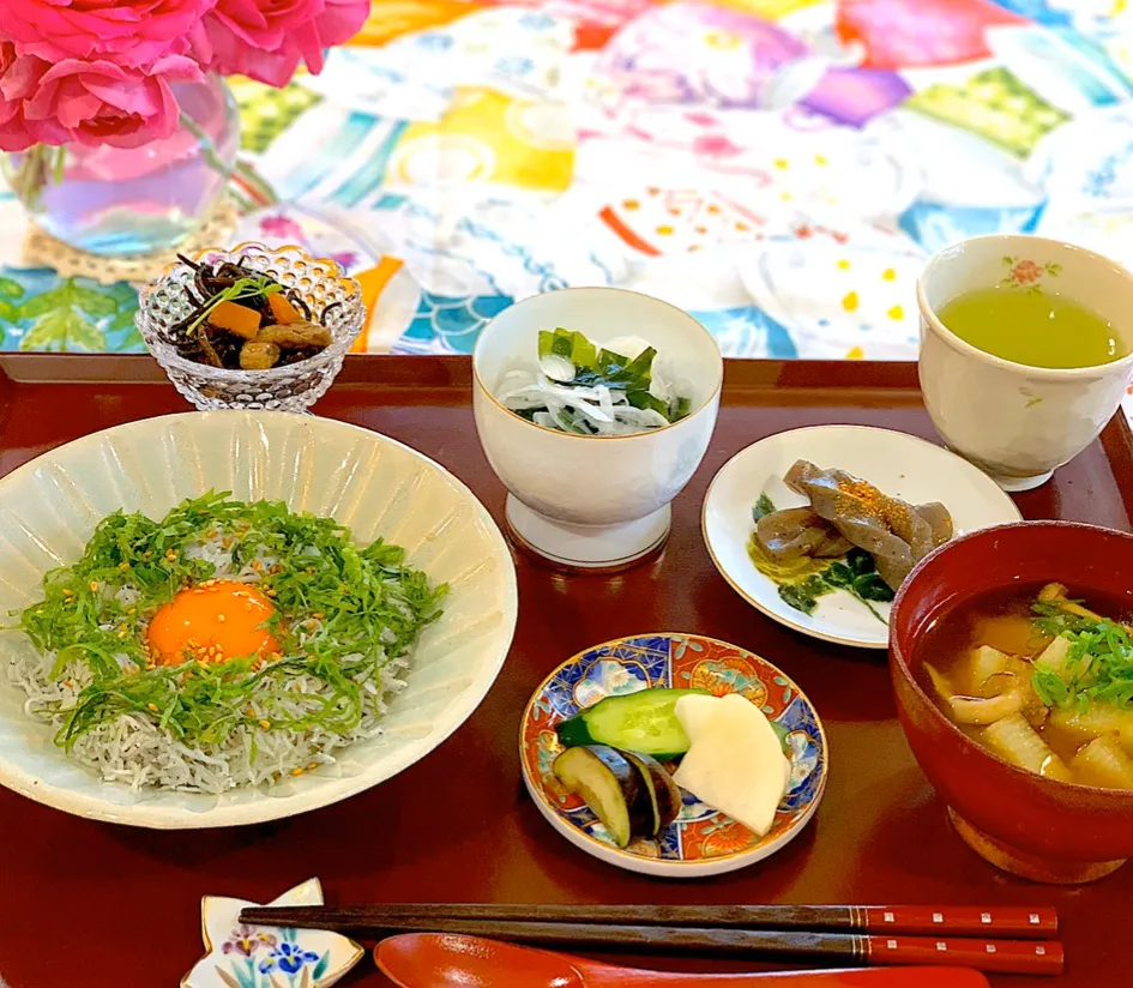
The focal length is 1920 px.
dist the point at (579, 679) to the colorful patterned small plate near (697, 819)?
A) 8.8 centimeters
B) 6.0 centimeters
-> B)
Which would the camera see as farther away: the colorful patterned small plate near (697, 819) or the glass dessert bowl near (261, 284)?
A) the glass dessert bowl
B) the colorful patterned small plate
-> A)
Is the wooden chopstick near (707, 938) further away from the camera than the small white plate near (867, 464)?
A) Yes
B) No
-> B)
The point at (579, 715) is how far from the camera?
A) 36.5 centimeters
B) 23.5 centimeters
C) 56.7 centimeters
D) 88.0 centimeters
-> C)
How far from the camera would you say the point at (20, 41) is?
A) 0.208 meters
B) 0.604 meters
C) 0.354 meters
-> B)
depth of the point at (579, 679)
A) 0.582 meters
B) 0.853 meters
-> A)
